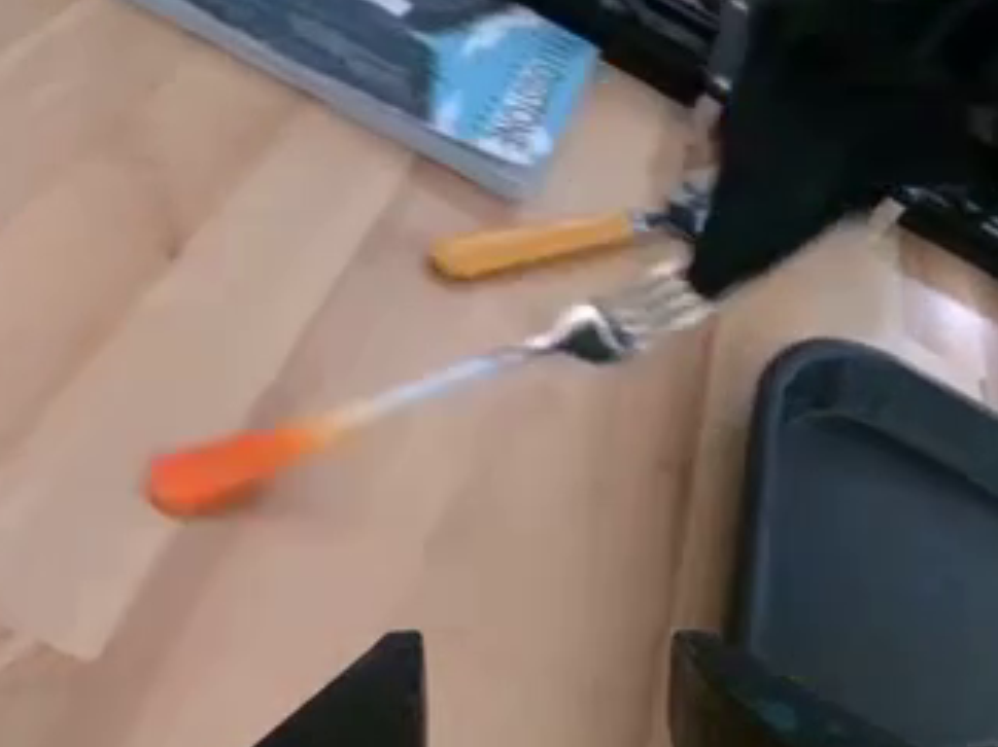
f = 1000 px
hand lateral shift for the book (m; count right as positive) = -0.066
the book forward distance from tips along the gripper's pointing direction (m) = 0.375
Wrist image vertical direction from the gripper axis for the book = up
